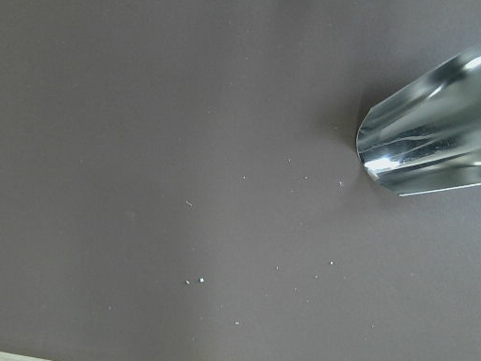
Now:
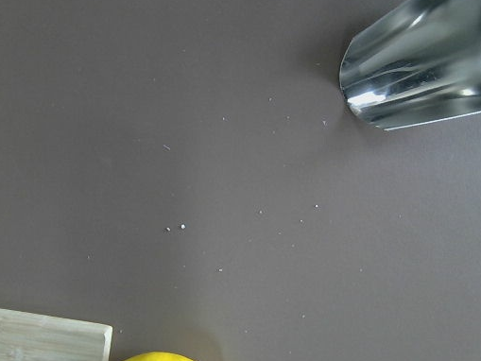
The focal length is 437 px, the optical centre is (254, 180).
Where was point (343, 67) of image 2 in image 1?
[360, 135]
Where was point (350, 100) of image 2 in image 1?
[366, 164]
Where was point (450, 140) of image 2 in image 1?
[461, 202]
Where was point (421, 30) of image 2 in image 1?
[438, 102]
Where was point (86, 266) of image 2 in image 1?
[107, 316]
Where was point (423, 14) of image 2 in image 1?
[441, 87]
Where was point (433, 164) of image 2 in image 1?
[444, 225]
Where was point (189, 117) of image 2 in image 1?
[211, 176]
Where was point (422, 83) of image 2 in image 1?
[437, 151]
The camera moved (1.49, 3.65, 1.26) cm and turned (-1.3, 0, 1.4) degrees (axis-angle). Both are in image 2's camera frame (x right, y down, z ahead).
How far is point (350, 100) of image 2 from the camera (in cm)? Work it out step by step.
In image 1: (366, 164)
Lens distortion: small
Corrected for the turn = (366, 164) rotated by (1.3, 0, -1.4) degrees = (366, 151)
Parallax in y = 151 - 100 = 51 px
Pixels from centre = 151 - 180 = -29 px
Depth = (focal length · move down - pixels from centre · move ahead) / parallax = (437 · 3.65 - (-29) · 1.26) / 51 = (1595.05 - (-36.54)) / 51 = 1631.59 / 51 = 32.0 cm
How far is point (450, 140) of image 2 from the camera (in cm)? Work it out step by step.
In image 1: (461, 202)
Lens distortion: small
Corrected for the turn = (461, 202) rotated by (1.3, 0, -1.4) degrees = (461, 187)
Parallax in y = 187 - 140 = 47 px
Pixels from centre = 187 - 180 = 7 px
Depth = (focal length · move down - pixels from centre · move ahead) / parallax = (437 · 3.65 - 7 · 1.26) / 47 = (1595.05 - 8.82) / 47 = 1586.23 / 47 = 33.7 cm
